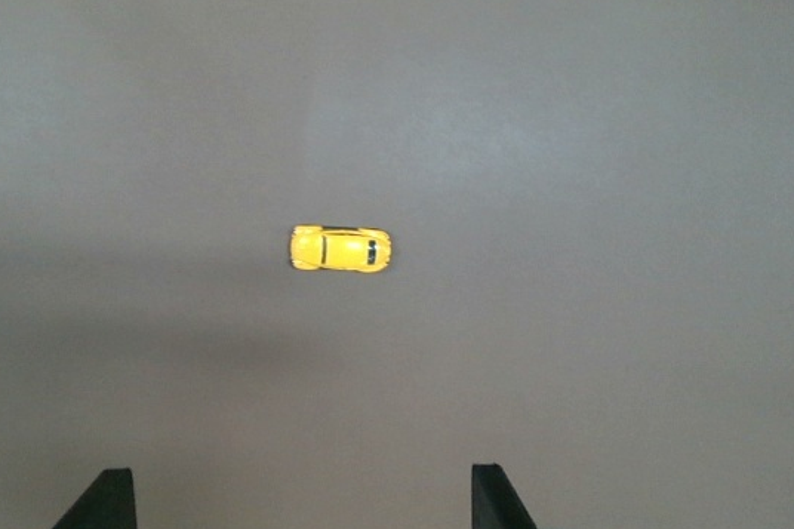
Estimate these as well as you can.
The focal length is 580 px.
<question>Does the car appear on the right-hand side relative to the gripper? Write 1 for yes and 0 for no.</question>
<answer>1</answer>
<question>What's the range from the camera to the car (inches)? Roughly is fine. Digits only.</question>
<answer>23</answer>
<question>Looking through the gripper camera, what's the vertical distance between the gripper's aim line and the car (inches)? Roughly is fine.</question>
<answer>1 up</answer>
